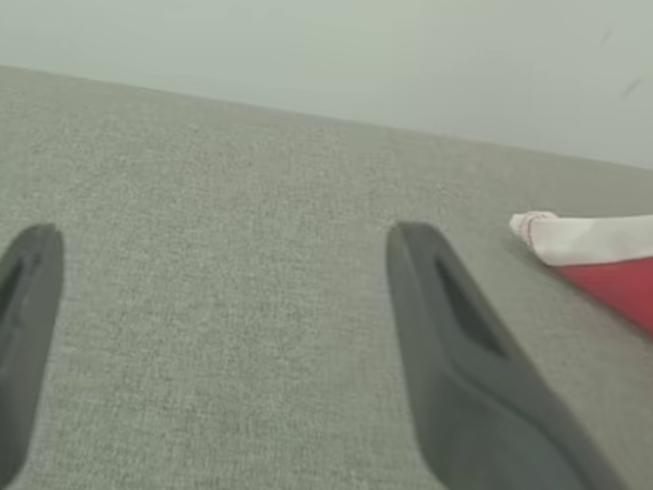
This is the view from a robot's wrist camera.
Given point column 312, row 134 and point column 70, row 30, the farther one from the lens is point column 70, row 30.
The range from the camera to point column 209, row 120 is 16.9 in.
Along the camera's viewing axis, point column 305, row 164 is 15.6 in out.
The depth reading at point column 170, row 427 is 9.5 in.
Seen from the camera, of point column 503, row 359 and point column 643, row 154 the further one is point column 643, row 154.
